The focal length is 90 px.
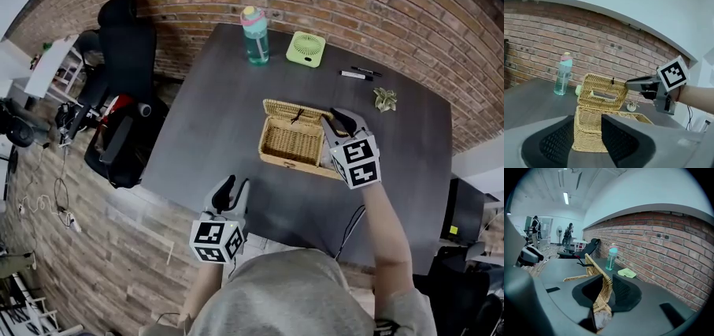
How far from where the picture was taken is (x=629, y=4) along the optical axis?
56.9 centimetres

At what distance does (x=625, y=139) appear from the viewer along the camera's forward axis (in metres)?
0.081

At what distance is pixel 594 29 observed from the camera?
0.671 meters

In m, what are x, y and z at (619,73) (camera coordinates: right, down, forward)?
(0.100, -0.092, 0.835)

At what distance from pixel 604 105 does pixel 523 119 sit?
304 millimetres

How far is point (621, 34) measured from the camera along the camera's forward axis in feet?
2.454

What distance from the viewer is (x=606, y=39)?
2.375ft

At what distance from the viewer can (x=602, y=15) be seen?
0.656 metres

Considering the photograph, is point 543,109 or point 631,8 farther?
point 631,8

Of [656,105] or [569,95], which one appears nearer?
[656,105]

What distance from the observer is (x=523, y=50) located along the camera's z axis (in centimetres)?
54.2

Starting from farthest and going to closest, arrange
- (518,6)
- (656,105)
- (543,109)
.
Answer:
(518,6)
(543,109)
(656,105)

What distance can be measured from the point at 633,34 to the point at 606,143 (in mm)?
883

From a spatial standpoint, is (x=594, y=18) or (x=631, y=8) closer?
(x=631, y=8)

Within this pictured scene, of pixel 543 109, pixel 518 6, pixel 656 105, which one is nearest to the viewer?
pixel 656 105

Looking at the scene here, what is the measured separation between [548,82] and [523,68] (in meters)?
0.293

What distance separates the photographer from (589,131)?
221mm

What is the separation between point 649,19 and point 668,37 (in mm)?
264

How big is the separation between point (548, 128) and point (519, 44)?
94.0 centimetres

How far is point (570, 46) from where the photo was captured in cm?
65.5

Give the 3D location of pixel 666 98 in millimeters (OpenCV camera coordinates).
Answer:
(167, 46, 253)

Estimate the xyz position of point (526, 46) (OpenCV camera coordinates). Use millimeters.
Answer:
(-714, -311, 541)

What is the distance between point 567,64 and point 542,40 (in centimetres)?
40.5
